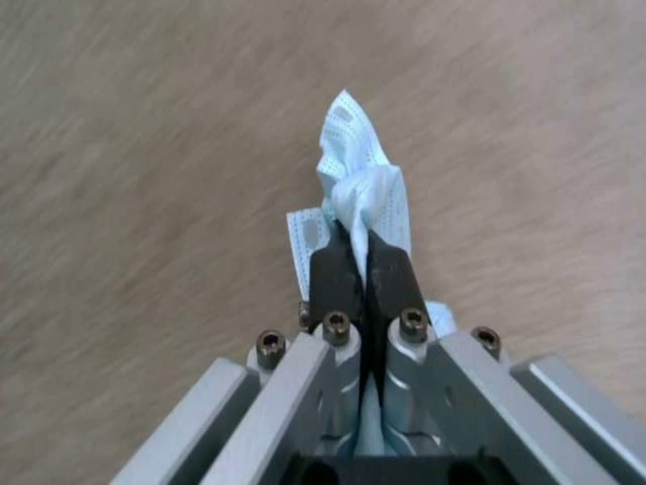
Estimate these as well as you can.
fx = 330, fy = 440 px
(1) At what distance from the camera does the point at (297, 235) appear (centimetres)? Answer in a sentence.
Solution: The point at (297, 235) appears at a camera distance of 14.1 cm.
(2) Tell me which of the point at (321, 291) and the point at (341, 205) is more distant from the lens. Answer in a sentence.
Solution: When the point at (321, 291) and the point at (341, 205) are compared by camera distance, the farther is the point at (341, 205).
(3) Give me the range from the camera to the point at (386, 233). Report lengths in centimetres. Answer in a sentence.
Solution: From the viewpoint of this photo, the point at (386, 233) is 13.9 cm away.
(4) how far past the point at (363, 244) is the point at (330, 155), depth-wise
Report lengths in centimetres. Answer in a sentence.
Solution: Subtracting the depth of the point at (363, 244) from that of the point at (330, 155) gives 2.0 cm.
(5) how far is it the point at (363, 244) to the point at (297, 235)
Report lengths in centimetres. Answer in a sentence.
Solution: The real-world distance between the point at (363, 244) and the point at (297, 235) is approximately 3.3 cm.
